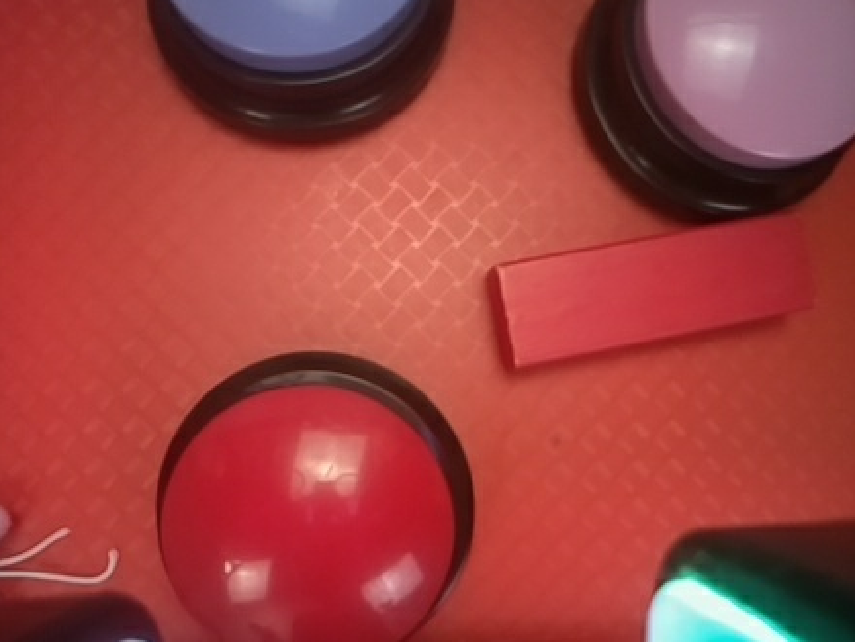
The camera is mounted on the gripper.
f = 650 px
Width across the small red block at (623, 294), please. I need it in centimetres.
2.8 cm

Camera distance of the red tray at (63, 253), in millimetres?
185 mm

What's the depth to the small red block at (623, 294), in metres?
0.178 m

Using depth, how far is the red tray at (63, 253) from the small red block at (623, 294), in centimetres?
16.1 cm

